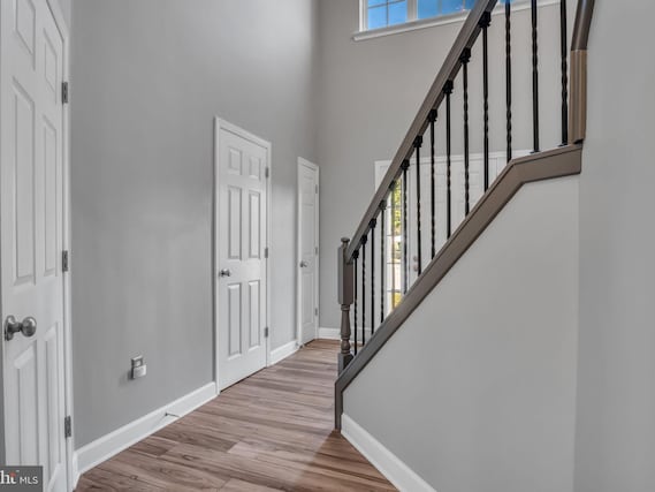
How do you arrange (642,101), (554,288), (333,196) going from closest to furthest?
(642,101) → (554,288) → (333,196)

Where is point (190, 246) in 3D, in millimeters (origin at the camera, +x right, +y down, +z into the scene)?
(-934, 0, 2886)

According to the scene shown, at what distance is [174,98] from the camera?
9.00 feet

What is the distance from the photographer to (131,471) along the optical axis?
82.6 inches

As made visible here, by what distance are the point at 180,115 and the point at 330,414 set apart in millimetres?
2209

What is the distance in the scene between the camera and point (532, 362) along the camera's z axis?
3.98 ft

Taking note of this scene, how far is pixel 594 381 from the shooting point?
3.24 feet

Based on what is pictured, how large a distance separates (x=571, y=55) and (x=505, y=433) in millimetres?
1097

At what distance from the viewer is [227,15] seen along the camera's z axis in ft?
10.8

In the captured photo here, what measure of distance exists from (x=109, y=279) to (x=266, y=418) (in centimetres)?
129

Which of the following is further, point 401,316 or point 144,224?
point 144,224

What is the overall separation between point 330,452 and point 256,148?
2.51 metres

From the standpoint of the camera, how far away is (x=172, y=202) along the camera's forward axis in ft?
8.93

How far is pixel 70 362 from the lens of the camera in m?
1.98

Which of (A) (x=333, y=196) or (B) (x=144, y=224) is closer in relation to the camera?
(B) (x=144, y=224)

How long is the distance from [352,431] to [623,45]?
7.09 ft

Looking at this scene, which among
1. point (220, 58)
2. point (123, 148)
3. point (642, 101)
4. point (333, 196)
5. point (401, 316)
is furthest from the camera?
point (333, 196)

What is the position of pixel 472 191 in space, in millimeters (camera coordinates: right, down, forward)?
(1526, -569, 4423)

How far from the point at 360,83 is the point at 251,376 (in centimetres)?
344

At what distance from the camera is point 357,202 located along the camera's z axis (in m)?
4.91

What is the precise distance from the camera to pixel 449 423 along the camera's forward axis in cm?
161

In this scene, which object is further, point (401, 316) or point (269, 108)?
point (269, 108)

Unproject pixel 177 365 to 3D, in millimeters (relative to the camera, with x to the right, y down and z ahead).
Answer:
(-980, 784, 2771)
